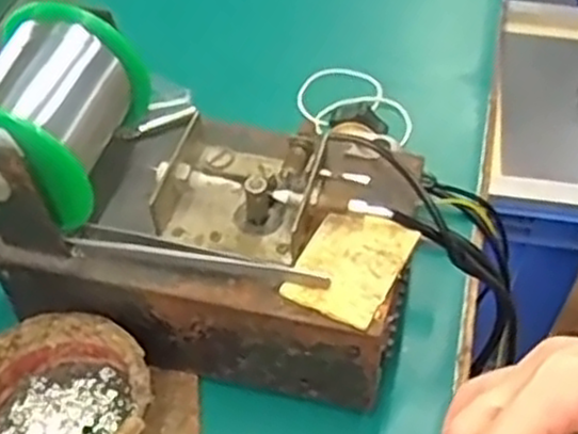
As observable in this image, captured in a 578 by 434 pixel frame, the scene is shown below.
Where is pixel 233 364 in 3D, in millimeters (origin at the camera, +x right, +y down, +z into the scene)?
(-26, 69, 374)

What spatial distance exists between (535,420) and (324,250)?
131 millimetres

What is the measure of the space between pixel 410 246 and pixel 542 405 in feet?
0.39

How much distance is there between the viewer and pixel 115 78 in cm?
37.1

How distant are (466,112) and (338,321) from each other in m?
0.26

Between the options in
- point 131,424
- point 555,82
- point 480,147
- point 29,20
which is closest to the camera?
point 131,424

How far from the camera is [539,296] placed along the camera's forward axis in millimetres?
1061

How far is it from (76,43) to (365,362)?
18.7cm

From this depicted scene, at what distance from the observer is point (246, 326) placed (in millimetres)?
349

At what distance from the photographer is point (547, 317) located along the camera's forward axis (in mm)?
1072

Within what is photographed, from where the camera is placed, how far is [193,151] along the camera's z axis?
15.49 inches

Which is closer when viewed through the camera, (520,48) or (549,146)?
(549,146)

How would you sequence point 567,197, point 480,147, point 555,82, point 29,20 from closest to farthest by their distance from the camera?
point 29,20 < point 480,147 < point 567,197 < point 555,82

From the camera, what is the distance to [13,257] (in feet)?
1.18

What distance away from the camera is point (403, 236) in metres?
0.36

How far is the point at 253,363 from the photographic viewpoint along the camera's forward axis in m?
0.37

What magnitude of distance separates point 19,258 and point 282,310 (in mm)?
119

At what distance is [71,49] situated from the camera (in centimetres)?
36.3

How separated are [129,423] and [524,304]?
32.81 inches

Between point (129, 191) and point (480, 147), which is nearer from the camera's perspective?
point (129, 191)

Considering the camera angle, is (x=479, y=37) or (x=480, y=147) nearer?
(x=480, y=147)

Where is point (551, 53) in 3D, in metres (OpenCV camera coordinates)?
(0.390, -0.241, 1.200)

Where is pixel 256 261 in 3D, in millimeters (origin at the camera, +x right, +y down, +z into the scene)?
(-14, 20, 352)
